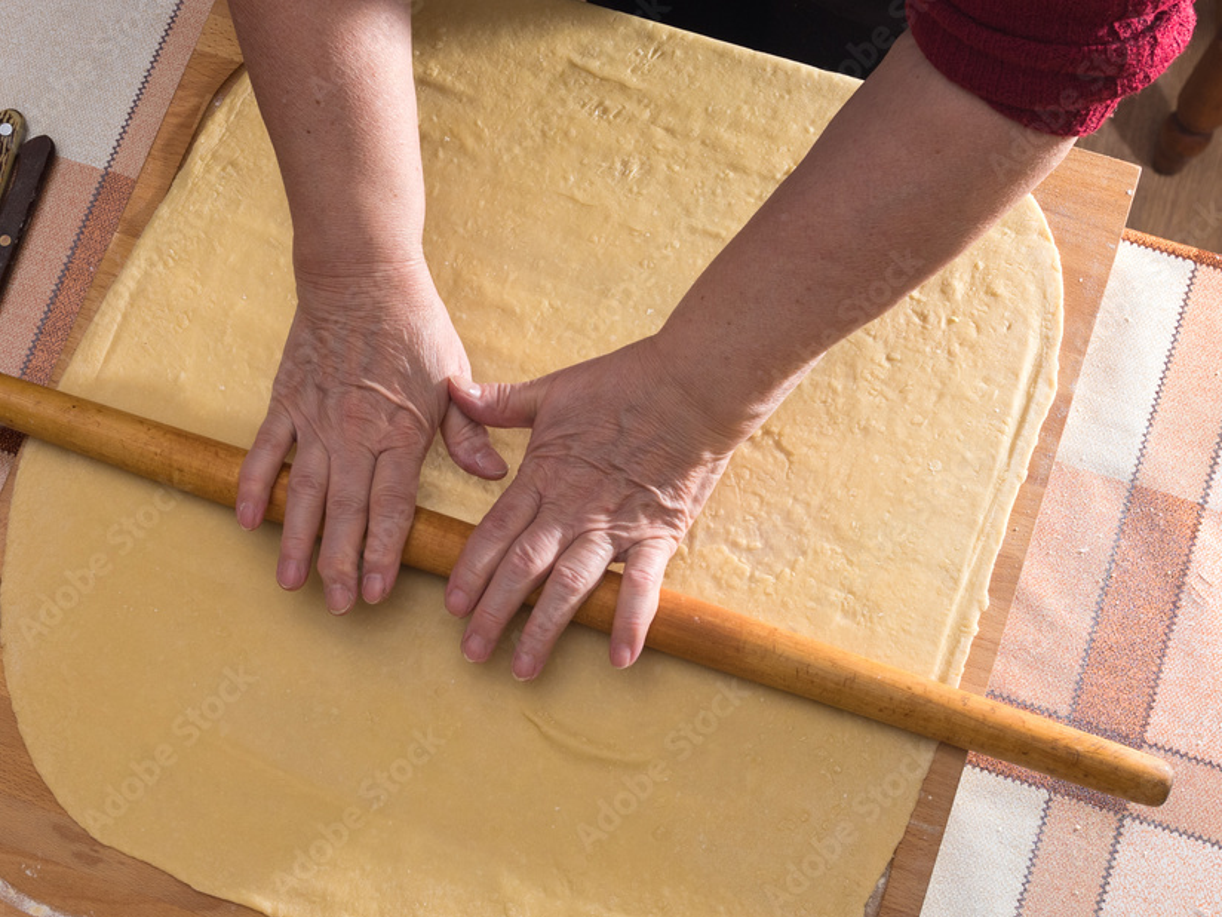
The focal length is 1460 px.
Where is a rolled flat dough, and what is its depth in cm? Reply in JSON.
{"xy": [387, 704], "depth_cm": 76.8}
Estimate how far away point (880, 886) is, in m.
0.758
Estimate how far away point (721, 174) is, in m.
0.838
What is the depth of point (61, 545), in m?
0.797
